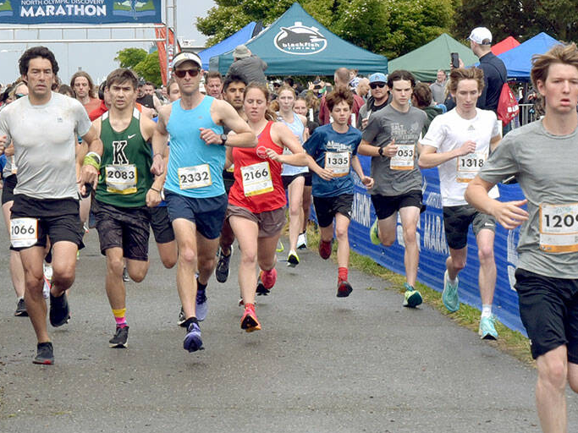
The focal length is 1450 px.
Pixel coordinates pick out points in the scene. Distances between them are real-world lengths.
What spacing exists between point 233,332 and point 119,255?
1331mm

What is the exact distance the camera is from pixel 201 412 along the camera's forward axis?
8241 mm

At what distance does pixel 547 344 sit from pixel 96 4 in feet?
139

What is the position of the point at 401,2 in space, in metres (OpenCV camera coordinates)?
(4.55, -8.64, 58.80)

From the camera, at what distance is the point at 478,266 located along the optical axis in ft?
42.7

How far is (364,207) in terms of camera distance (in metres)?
17.8

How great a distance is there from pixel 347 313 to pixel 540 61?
630cm

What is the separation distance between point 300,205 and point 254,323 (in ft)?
16.0

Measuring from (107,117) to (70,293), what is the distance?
3.41 m

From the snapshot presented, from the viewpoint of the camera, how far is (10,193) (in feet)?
41.3

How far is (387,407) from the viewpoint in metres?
8.38

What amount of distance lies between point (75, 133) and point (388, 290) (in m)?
4.84

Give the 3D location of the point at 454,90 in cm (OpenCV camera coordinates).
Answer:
(130, -99, 1139)

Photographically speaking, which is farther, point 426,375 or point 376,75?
point 376,75

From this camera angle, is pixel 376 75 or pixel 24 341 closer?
pixel 24 341

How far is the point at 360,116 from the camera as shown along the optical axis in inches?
734

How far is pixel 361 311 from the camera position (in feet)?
41.3

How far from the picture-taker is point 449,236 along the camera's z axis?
456 inches

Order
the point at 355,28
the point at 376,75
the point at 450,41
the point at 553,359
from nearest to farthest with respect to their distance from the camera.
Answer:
the point at 553,359 < the point at 376,75 < the point at 450,41 < the point at 355,28

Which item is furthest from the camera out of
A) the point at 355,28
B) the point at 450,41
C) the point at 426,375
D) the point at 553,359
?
the point at 355,28

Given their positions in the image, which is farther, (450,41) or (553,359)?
(450,41)

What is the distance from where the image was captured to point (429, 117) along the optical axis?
13.7 m

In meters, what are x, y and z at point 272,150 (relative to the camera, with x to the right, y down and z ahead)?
(-0.13, -0.51, 11.44)
